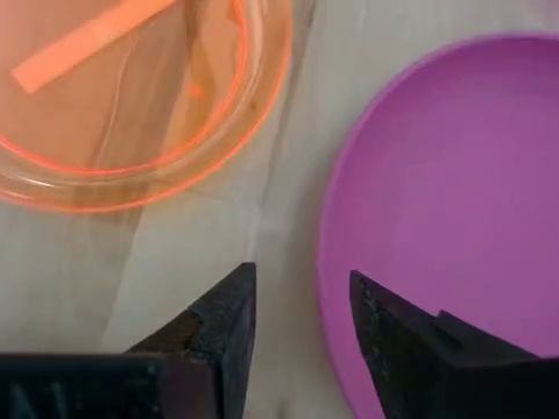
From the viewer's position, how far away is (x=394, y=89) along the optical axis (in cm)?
15.2

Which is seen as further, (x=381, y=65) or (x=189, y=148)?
(x=381, y=65)

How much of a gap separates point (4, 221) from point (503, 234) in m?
0.202

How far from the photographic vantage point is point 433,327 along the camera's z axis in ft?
0.227

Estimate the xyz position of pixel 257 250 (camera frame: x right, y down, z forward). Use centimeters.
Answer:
(-0.9, 1.6, 15.1)

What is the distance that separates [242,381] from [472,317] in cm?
11.4

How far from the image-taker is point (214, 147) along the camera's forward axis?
0.154 m

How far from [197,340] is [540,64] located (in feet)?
0.615

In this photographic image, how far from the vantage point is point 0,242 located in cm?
13.5

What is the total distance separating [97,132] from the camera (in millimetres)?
148

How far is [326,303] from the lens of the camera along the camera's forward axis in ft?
0.457

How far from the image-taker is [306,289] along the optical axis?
0.151 metres

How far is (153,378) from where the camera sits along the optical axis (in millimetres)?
36

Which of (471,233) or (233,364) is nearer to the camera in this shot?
(233,364)

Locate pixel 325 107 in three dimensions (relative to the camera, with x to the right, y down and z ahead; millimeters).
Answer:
(20, -44, 166)

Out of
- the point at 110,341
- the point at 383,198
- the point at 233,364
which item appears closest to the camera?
the point at 233,364

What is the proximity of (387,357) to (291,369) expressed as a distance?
2.89 inches

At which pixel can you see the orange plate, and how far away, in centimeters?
(98, 106), 15.0 centimeters
